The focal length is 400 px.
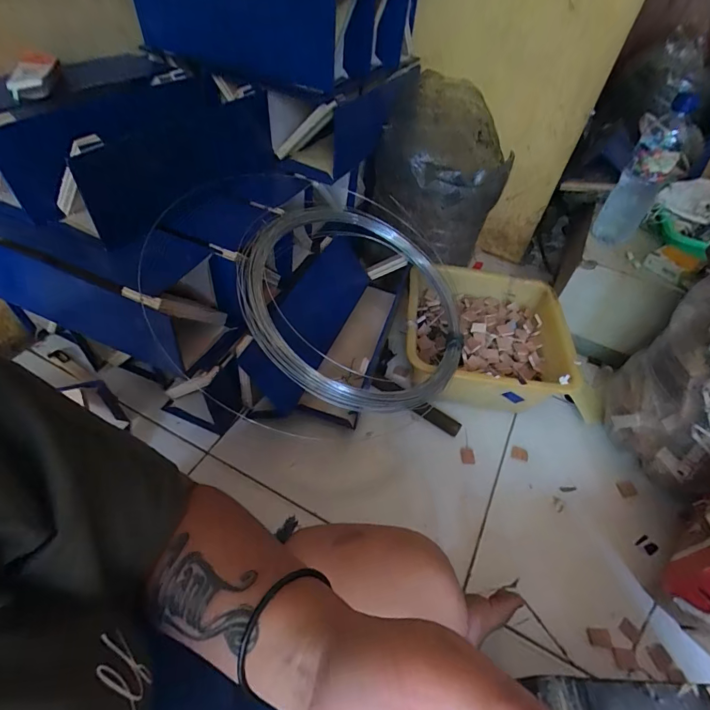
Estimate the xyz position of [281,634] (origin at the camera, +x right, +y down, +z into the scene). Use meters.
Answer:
(-0.036, 0.137, 0.197)

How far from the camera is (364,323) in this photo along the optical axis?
2.536 feet

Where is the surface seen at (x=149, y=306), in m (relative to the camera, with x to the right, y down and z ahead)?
(-0.238, -0.056, 0.465)

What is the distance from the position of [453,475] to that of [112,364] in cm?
58.5

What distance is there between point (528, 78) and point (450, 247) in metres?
0.39

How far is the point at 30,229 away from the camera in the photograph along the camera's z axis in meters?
0.52

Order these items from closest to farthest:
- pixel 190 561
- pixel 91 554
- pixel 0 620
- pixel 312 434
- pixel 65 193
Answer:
pixel 0 620
pixel 91 554
pixel 190 561
pixel 65 193
pixel 312 434

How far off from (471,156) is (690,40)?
71.4cm

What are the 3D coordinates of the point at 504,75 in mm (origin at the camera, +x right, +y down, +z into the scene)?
(316, -592, 850)

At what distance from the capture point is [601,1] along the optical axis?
691mm

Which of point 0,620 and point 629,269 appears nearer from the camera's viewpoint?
point 0,620

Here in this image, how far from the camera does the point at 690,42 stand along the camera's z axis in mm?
984

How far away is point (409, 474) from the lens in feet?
2.10

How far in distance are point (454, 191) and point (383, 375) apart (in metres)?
0.34

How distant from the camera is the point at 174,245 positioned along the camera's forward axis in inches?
20.14

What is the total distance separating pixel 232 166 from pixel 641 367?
736mm

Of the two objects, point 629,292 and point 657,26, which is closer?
point 629,292

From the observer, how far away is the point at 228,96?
2.083 ft

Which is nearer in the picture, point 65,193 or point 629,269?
point 65,193

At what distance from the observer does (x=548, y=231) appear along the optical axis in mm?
1113

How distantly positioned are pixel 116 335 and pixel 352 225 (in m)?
0.39

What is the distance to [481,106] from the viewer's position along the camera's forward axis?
2.506 feet

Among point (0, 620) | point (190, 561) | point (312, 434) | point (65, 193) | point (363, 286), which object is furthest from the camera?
point (363, 286)
